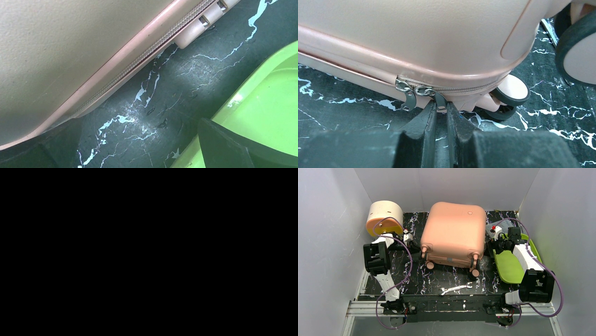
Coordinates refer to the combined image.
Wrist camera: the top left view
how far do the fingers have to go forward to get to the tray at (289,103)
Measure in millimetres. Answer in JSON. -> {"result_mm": 52}
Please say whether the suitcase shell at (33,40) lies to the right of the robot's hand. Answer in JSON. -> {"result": false}
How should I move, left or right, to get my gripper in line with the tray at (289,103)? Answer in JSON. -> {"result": "right"}
